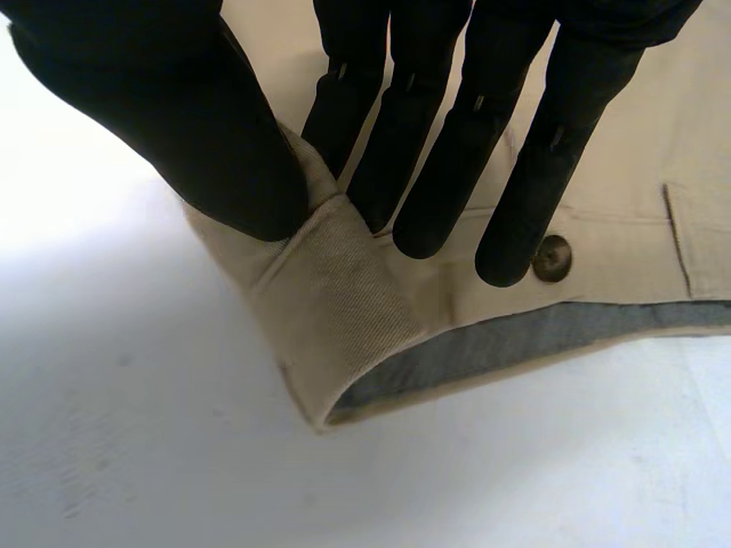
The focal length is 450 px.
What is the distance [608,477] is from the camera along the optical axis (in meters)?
0.185

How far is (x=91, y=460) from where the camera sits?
0.509 feet

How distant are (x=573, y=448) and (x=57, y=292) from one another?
0.690 feet

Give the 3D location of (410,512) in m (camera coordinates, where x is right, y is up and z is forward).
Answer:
(0.019, -0.091, 0.169)

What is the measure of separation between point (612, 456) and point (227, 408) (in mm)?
158

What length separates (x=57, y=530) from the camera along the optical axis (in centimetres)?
15.0

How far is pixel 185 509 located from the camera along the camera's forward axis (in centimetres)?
15.6

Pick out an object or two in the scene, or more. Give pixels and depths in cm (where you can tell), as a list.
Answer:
- waistband (343, 298)
- dark button (553, 258): 18.9 cm

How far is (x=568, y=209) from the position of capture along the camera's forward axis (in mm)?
196

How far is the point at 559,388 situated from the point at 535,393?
0.011 m

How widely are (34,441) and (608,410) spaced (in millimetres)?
221

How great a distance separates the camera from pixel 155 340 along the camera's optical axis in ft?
0.540

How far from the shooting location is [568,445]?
18.4cm

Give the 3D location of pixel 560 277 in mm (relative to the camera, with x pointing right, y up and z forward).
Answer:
(83, -3, 188)

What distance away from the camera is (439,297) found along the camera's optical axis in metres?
0.180
